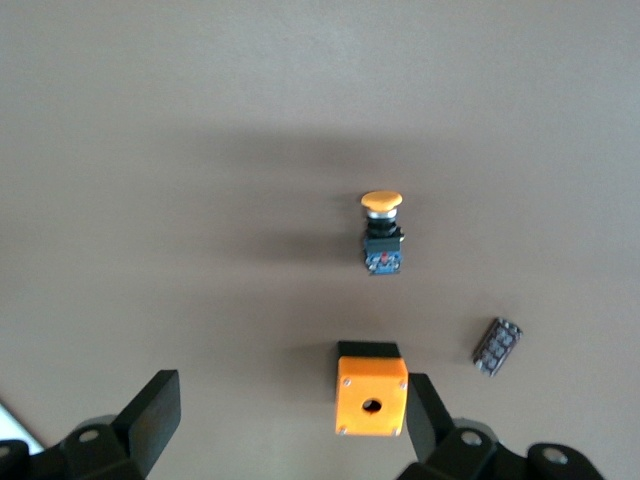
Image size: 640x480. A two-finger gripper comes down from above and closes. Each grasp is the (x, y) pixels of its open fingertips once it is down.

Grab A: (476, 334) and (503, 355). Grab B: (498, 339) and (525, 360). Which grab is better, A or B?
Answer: A

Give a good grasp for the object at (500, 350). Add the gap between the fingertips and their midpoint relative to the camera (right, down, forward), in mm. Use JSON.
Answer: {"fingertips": [[474, 371], [516, 312]], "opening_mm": 89, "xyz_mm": [201, 119, 449]}

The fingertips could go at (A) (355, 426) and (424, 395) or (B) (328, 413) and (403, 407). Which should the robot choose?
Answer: B

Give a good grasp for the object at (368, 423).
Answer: [[325, 385], [402, 387]]

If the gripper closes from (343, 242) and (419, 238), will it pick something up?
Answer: Yes

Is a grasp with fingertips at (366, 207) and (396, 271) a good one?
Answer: No

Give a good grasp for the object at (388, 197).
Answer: [[352, 233], [410, 228]]

